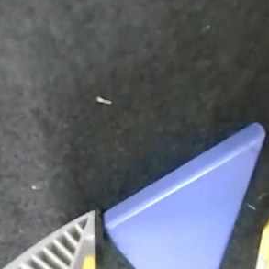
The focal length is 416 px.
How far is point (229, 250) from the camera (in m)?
0.12
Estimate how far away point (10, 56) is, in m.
0.10
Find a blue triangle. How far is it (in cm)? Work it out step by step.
Pixel: (186, 250)
Edges: (132, 195), (231, 230)
Span in pixels = sqrt((231 - 132)**2 + (230 - 195)**2) = 105 px
True span ~ 2.8 cm
Distance = focal length * true span / span in pixels = 416 * 2.8 / 105 = 11.1 cm
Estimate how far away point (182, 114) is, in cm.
10.2
